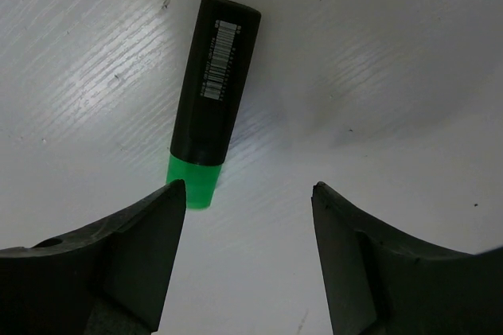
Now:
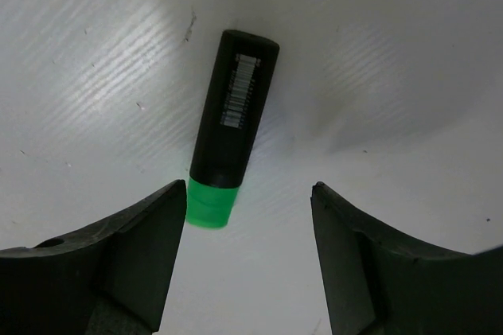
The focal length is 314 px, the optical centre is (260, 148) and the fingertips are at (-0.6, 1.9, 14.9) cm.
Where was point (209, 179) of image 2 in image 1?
[190, 155]
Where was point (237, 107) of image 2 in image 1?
[217, 77]
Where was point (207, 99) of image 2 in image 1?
[187, 70]
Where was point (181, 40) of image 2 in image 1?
[160, 8]
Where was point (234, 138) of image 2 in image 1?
[215, 110]
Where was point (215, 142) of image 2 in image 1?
[195, 115]
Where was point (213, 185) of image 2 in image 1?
[194, 162]
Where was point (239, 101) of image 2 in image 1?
[219, 71]
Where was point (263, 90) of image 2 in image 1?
[246, 62]
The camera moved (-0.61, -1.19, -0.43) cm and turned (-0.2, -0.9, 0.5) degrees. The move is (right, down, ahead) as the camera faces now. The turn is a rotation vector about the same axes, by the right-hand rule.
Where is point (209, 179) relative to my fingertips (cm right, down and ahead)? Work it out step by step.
Match in image 1: (190, 155)
Lens distortion: small
With the camera's turn undone = (190, 155) rotated by (0.2, 0.9, -0.5) degrees = (195, 154)
Parallax in y = 154 - 179 = -25 px
Pixels from centre = 154 - 148 = 6 px
Depth = (focal length * move down - pixels from centre * move ahead) / parallax = (314 * (-1.19) - 6 * (-0.43)) / (-25) = (-373.66 - (-2.58)) / (-25) = -371.08 / (-25) = 14.8 cm
Right of the camera = (x - centre x) * depth / focal length = (209 - 260) * 14.8 / 314 = -2.4 cm
Down from the camera = (y - centre y) * depth / focal length = (179 - 148) * 14.8 / 314 = 1.5 cm
Offset = (right, down, depth) - fingertips = (-2.4, 1.5, 14.8) - (-0.6, 1.9, 14.9) = (-1.8, -0.4, -0.1) cm
Between the fingers? yes
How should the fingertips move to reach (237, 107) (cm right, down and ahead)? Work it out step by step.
Match in image 1: (217, 77)
Lens distortion: small
With the camera's turn undone = (217, 77) rotated by (0.2, 0.9, -0.5) degrees = (221, 76)
Parallax in y = 76 - 107 = -31 px
Pixels from centre = 76 - 148 = -72 px
Depth = (focal length * move down - pixels from centre * move ahead) / parallax = (314 * (-1.19) - (-72) * (-0.43)) / (-31) = (-373.66 - 30.96) / (-31) = -404.62 / (-31) = 13.1 cm
Right of the camera = (x - centre x) * depth / focal length = (237 - 260) * 13.1 / 314 = -1.0 cm
Down from the camera = (y - centre y) * depth / focal length = (107 - 148) * 13.1 / 314 = -1.7 cm
Offset = (right, down, depth) - fingertips = (-1.0, -1.7, 13.1) - (-0.6, 1.9, 14.9) = (-0.4, -3.6, -1.8) cm
Between the fingers? no
